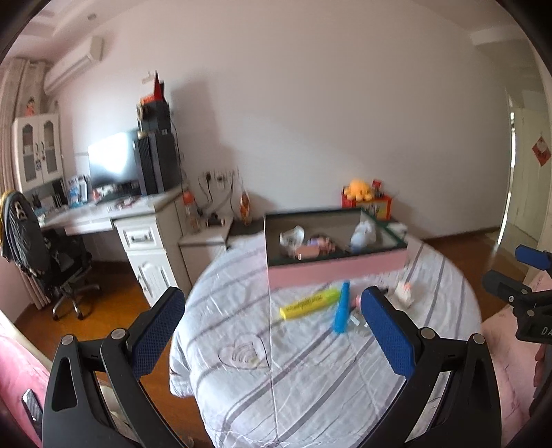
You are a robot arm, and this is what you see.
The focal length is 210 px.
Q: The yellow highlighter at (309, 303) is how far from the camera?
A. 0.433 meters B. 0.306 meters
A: B
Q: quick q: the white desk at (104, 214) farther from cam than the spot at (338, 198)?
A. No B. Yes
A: A
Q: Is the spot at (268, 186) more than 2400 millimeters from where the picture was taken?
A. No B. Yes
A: A
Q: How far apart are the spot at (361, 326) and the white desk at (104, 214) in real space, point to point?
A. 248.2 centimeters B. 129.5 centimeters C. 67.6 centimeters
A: B
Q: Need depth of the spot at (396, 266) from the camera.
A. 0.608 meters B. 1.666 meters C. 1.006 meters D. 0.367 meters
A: D
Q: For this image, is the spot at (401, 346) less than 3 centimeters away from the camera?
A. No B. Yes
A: A
